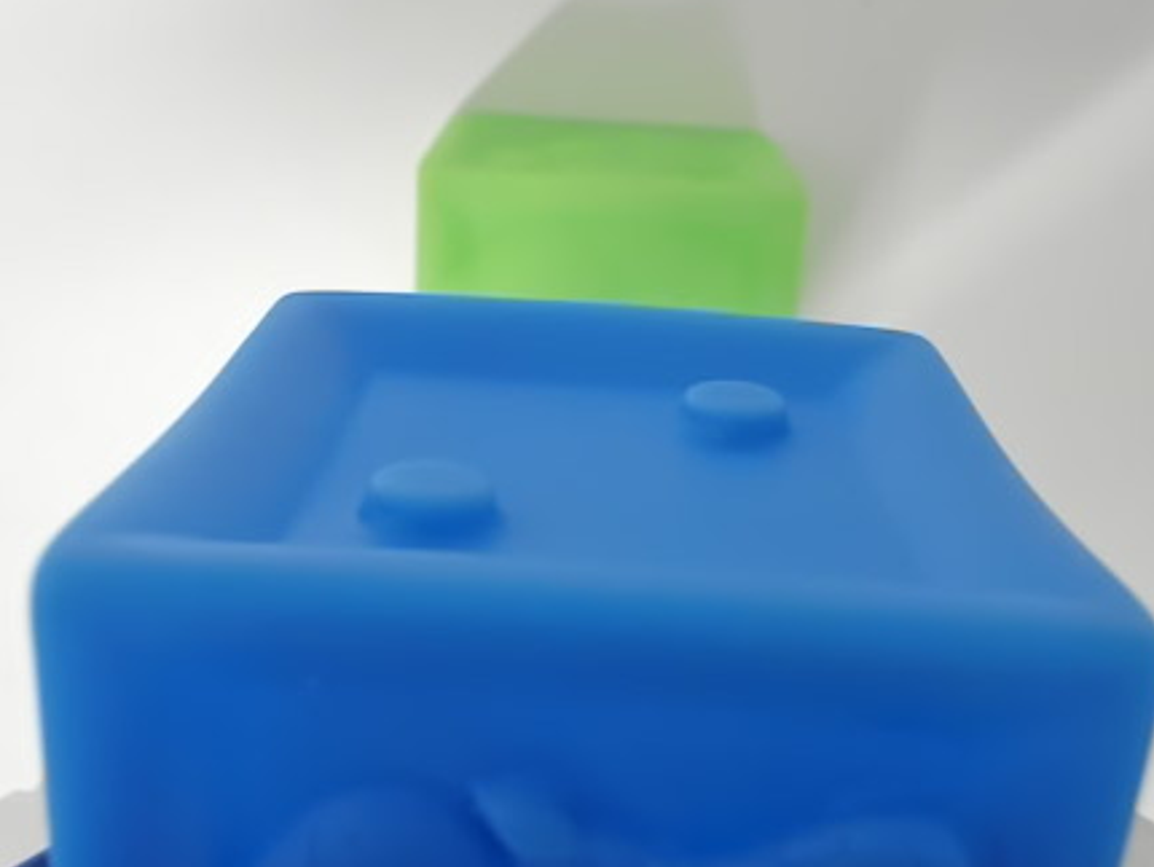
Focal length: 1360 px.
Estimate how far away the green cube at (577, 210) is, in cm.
18.8
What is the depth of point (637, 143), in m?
0.22
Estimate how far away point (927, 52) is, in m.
0.23
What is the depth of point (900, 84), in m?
0.23
